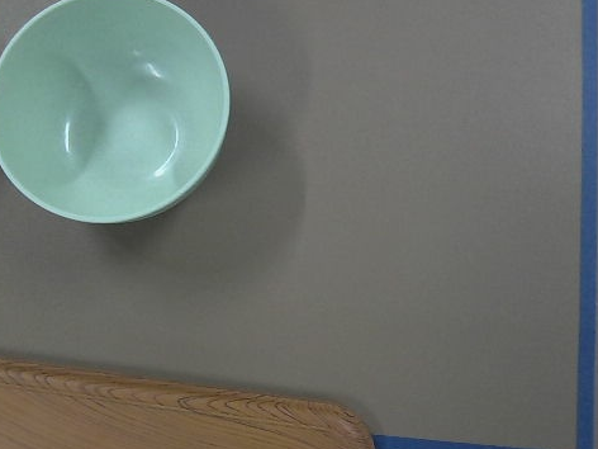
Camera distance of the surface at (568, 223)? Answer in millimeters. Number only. 368
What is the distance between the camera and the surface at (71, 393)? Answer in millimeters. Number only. 341
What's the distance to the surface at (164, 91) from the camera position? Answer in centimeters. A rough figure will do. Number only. 38
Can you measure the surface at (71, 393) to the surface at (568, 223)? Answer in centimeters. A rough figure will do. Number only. 32
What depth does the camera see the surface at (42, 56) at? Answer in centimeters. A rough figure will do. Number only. 35
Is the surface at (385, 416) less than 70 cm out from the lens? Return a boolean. true
